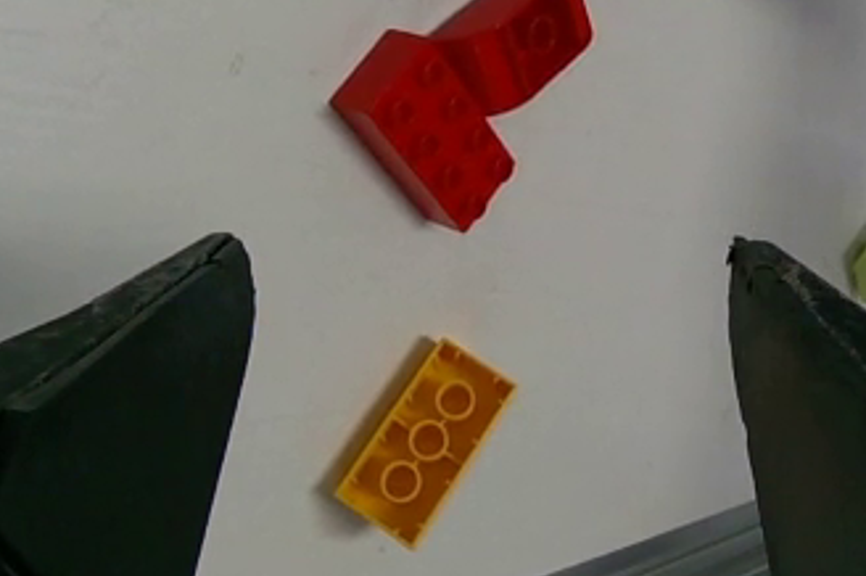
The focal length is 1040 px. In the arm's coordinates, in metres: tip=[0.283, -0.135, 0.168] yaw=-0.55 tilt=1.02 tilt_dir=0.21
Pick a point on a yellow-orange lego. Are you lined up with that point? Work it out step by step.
Yellow-orange lego: at (423, 445)
Where the gripper would land if it went straight down: (14, 107)
Gap right in the picture: about 0.112 m
Gap up in the picture: about -0.134 m
Picture right, in the arm's axes = (cos(yaw), sin(yaw)) = (cos(-0.55), sin(-0.55)) = (0.853, -0.523)
Picture up, in the arm's axes = (-sin(yaw), cos(yaw)) = (0.523, 0.853)
Move = gap right * picture right + gap up * picture up = 0.112 * (0.853, -0.523) + (-0.134) * (0.523, 0.853) = (0.025, -0.173) m
Goal = tip + move = (0.283, -0.135) + (0.025, -0.173) = (0.308, -0.308) m
Length of the move = sqrt(0.025^2 + (-0.173)^2) = 0.175 m
Lined up (within 0.02 m)? 0.175 >= 0.02, so no
